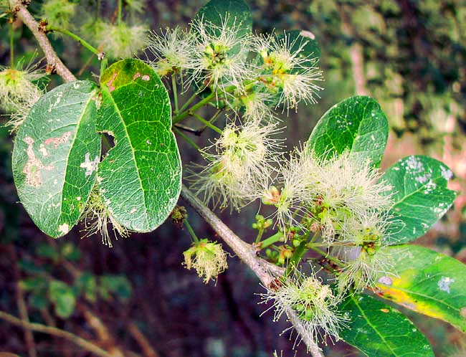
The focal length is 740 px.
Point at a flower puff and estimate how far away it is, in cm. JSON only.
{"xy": [237, 165], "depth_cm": 18.1}
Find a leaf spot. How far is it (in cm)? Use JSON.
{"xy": [33, 165], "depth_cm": 16.1}
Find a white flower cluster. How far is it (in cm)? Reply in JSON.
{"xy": [236, 64], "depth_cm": 17.8}
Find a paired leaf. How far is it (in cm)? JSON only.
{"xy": [138, 148], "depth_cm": 15.9}
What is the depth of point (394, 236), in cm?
19.2
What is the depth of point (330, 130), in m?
0.186
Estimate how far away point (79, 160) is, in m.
0.161
